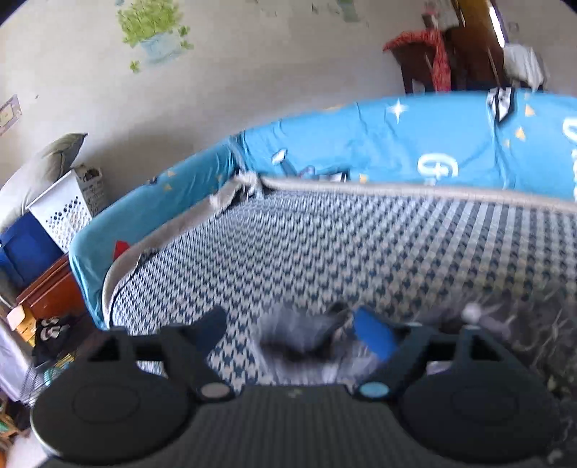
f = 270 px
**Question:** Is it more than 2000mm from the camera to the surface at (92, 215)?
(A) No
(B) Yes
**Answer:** A

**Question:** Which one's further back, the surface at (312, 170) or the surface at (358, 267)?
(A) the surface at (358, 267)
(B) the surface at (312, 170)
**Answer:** B

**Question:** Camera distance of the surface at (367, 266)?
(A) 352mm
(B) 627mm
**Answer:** A

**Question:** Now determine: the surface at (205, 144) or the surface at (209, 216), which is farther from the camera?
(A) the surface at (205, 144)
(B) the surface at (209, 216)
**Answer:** A

